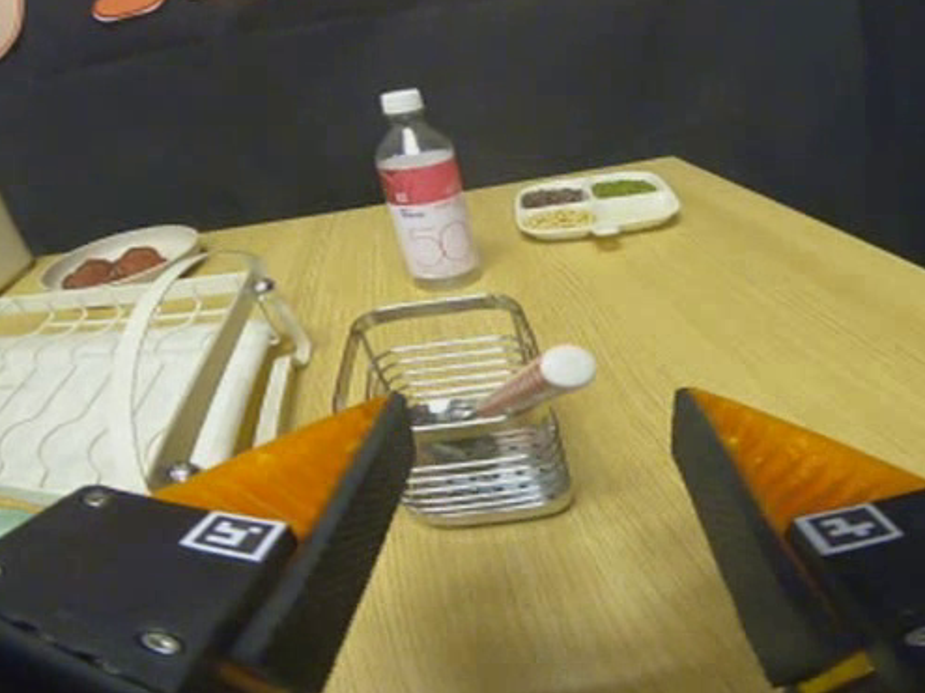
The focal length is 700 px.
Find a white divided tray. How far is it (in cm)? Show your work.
Pixel: (602, 213)
Endpoints: (517, 216), (674, 196)
Apparent size = √((674 - 517)² + (216 - 196)²) = 158 px
Actual size ≈ 13.9 cm
Distance from the camera = focal length · actual size / apparent size = 700 · 13.9 / 158 = 61.6 cm
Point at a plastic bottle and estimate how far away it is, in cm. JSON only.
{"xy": [419, 154], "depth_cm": 51.2}
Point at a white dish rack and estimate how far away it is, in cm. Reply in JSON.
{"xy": [36, 396], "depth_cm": 38.6}
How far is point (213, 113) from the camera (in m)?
0.76
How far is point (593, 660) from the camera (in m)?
0.19
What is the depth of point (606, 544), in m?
0.24
